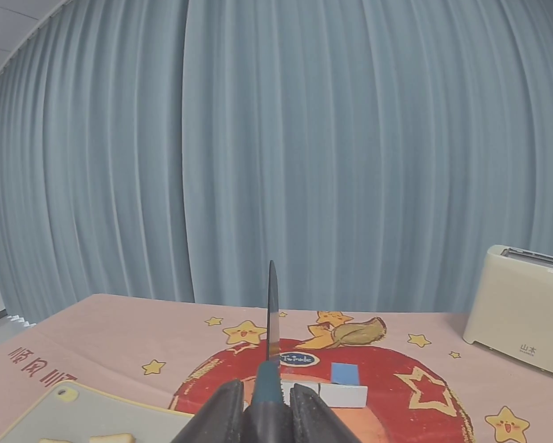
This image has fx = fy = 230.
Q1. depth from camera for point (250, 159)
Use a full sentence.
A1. Point (250, 159) has a depth from the camera of 0.983 metres.

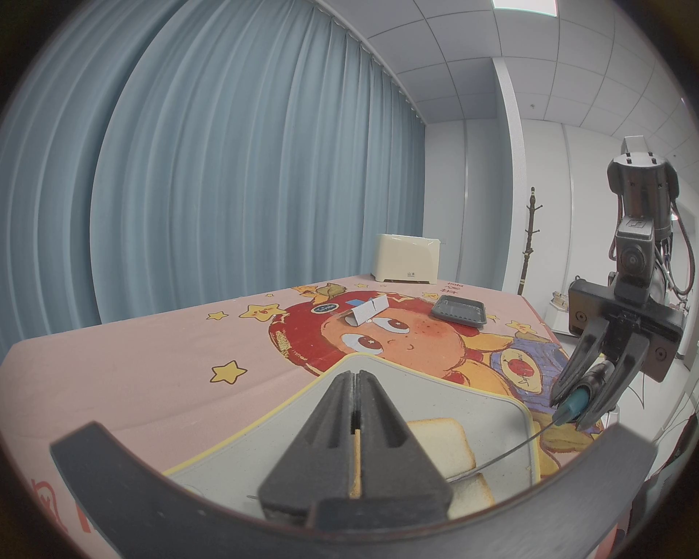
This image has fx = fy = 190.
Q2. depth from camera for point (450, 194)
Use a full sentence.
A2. Point (450, 194) has a depth from the camera of 2.406 metres.

